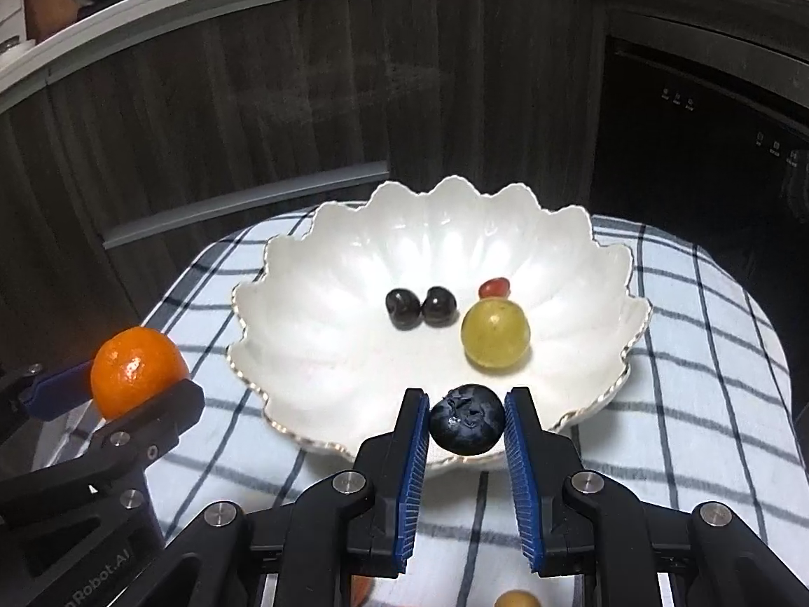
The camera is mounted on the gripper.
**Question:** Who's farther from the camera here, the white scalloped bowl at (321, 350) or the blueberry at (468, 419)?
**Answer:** The white scalloped bowl

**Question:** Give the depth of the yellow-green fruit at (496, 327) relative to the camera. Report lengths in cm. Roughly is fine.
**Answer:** 28 cm

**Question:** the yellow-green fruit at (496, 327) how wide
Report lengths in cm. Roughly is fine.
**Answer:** 5 cm

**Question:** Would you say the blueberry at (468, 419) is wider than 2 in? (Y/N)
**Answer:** N

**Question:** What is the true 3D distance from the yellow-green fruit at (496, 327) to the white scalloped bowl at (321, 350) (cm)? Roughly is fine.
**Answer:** 14 cm

